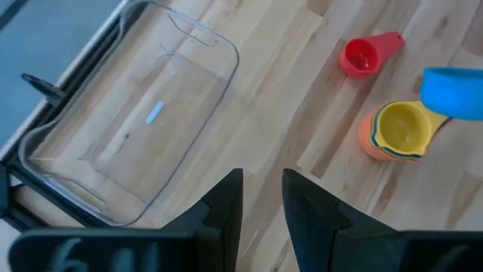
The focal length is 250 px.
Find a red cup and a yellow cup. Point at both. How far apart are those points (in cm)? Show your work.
Red cup: pixel (367, 51), depth ~ 39.6 cm
Yellow cup: pixel (404, 124), depth ~ 34.3 cm
Difference across the image ~ 12.4 cm
Depth difference = 39.6 - 34.3 = 5.3 cm
Distance = sqrt(difference across the image**2 + depth difference**2) = sqrt(12.4**2 + 5.3**2) = 13.5 cm
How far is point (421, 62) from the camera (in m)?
0.41
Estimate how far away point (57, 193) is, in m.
0.37
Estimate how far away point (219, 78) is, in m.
0.41
